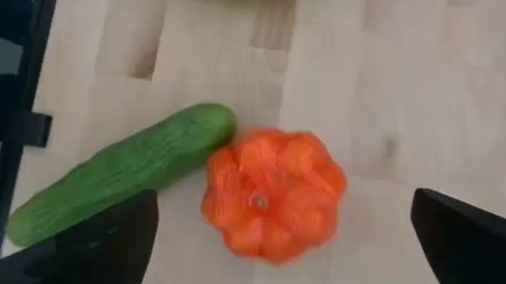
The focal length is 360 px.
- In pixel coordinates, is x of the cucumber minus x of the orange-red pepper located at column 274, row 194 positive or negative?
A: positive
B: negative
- B
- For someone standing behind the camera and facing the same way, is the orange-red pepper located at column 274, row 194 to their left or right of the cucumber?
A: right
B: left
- A
